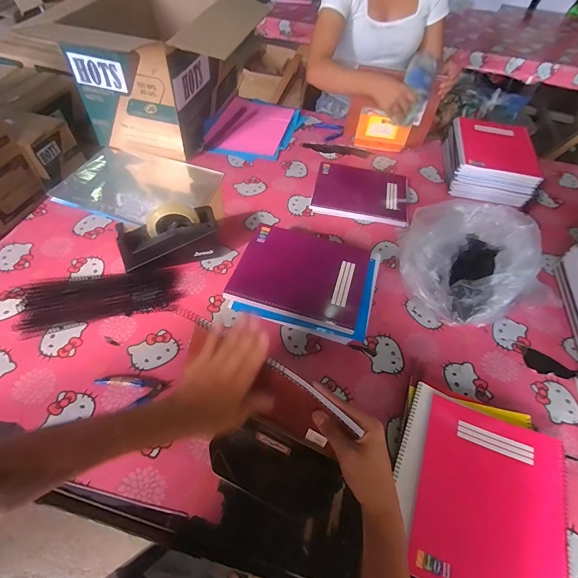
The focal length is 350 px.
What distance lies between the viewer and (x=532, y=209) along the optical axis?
3.290ft

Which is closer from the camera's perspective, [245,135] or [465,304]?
[465,304]

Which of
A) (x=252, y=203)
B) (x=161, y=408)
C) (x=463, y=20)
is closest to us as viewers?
(x=161, y=408)

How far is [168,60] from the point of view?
2.636ft

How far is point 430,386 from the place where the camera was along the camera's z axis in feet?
1.965

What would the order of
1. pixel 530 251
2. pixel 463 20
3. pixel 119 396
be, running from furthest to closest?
pixel 463 20 > pixel 530 251 > pixel 119 396

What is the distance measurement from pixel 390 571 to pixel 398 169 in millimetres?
988

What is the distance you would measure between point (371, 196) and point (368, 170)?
113mm

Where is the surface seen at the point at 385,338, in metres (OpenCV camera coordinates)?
(0.193, 0.099, 0.696)

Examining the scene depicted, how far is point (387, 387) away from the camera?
2.079 feet

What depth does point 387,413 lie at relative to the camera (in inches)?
23.83

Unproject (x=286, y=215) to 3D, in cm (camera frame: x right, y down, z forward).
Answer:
(-0.6, -19.2, 90.6)

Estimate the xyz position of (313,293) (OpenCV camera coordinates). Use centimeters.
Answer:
(4.8, 0.8, 68.4)

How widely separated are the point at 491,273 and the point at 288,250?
0.417m

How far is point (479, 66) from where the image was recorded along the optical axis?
5.899 ft

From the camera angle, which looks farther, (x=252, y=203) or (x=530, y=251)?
(x=252, y=203)

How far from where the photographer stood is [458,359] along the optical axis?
0.677 metres

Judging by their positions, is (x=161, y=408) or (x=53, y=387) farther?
(x=53, y=387)

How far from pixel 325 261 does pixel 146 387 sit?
0.410 metres

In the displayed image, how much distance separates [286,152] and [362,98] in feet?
0.900

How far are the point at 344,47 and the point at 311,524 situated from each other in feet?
4.249

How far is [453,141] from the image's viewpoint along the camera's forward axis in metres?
1.065

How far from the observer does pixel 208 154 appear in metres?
1.031
